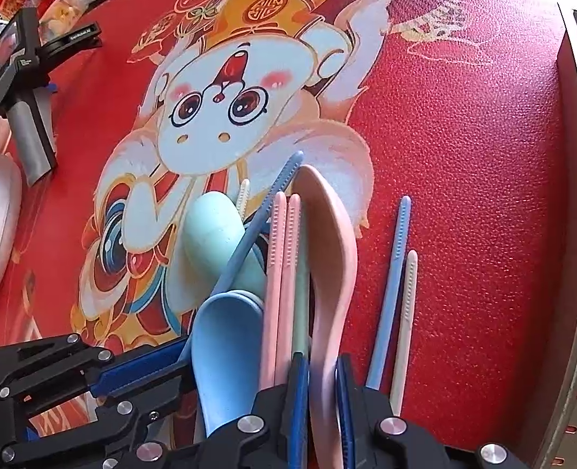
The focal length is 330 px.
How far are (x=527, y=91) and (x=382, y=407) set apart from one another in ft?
0.559

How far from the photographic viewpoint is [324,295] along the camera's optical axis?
0.421 feet

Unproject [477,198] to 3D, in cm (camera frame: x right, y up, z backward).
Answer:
(8.3, 1.8, -12.9)

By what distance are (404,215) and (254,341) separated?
83 millimetres

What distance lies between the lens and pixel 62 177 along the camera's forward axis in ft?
0.913

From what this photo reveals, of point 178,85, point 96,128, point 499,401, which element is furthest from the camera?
point 96,128

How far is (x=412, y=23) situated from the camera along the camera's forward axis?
6.63 inches

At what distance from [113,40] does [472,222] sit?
454 millimetres

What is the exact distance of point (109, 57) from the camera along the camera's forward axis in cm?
31.9

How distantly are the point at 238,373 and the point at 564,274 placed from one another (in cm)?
14.6

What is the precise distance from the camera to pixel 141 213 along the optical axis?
0.680ft

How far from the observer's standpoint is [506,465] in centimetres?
4.9

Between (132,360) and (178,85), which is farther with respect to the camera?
(178,85)

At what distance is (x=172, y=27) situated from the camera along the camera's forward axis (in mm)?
274

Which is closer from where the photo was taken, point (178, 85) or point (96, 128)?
point (178, 85)

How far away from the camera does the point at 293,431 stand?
0.075m

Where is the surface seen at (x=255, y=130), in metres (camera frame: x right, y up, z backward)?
(-0.020, 0.061, -0.186)
